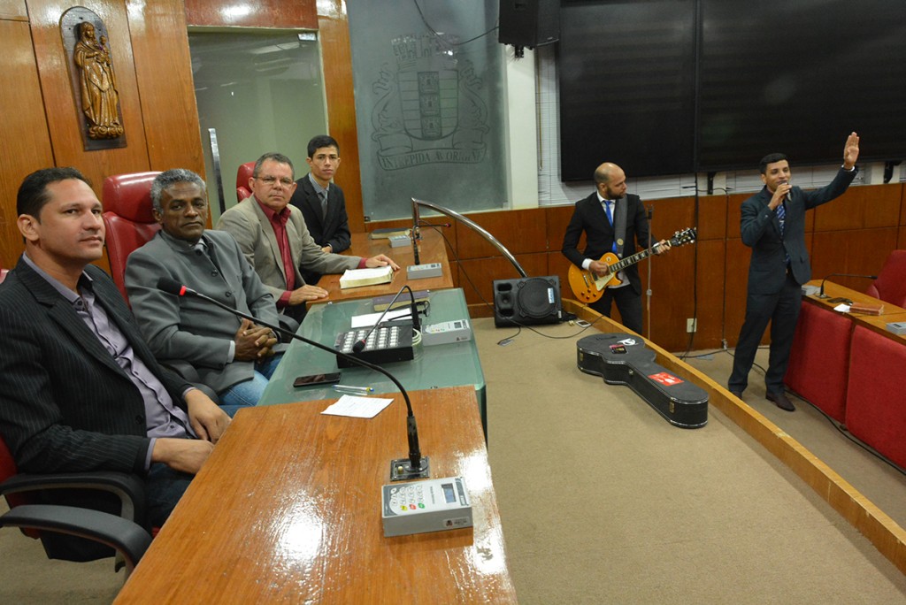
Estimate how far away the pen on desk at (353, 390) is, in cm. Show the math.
Opposite edges: (333, 388), (374, 391)
Physical span parallel to the image plane: about 10.8 cm
Span in the image = sqrt((374 - 333)^2 + (391 - 388)^2) = 41 px
Focal length: about 650 px
Depth = focal length * physical span / span in the image = 650 * 10.8 / 41 = 171.2 cm
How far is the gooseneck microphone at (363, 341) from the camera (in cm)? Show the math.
Opposite edges: (410, 288), (356, 353)
Physical span parallel to the image plane: about 25.9 cm
Span in the image = sqrt((410 - 356)^2 + (353 - 288)^2) = 85 px
Depth = focal length * physical span / span in the image = 650 * 25.9 / 85 = 198.1 cm
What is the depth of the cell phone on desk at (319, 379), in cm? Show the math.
Opposite edges: (293, 383), (340, 377)
Physical span parallel to the image plane: about 12.8 cm
Span in the image = sqrt((340 - 293)^2 + (383 - 377)^2) = 47 px
Depth = focal length * physical span / span in the image = 650 * 12.8 / 47 = 177.0 cm
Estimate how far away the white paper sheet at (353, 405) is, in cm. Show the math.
Opposite edges: (321, 413), (393, 400)
Physical span parallel to the image plane: about 17.2 cm
Span in the image = sqrt((393 - 321)^2 + (413 - 400)^2) = 73 px
Depth = focal length * physical span / span in the image = 650 * 17.2 / 73 = 153.2 cm
